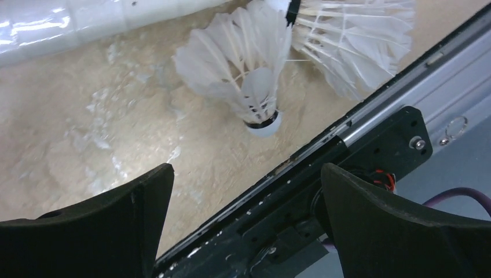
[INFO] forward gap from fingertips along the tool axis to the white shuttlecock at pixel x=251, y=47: 6.6 centimeters
